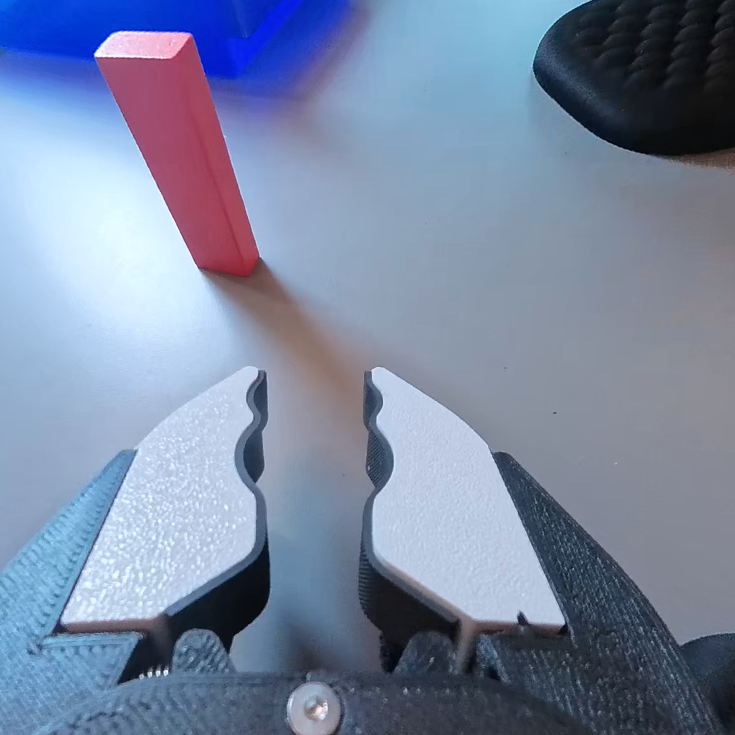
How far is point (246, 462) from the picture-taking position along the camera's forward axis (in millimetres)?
96

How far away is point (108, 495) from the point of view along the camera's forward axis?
0.076 metres

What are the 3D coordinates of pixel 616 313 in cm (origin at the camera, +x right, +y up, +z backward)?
(9.6, 1.9, -19.5)

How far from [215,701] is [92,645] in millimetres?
21

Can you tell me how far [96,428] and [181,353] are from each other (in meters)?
0.046

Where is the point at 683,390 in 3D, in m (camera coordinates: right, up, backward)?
(0.111, -0.010, -0.175)

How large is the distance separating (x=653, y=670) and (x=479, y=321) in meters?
0.147

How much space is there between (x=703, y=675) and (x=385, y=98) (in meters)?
0.297

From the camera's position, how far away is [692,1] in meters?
0.281

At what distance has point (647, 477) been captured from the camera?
0.517 feet

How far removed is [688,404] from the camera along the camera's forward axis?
17.2 cm

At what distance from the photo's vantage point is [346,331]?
193mm

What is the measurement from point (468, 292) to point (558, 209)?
0.066m

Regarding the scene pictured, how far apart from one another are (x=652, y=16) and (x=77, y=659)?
364 mm

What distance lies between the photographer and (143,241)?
0.741 feet

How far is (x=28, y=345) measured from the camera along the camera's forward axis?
0.191 metres

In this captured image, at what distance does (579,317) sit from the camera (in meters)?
0.194

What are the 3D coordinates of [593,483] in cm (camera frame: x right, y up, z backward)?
(7.3, -4.0, -15.7)
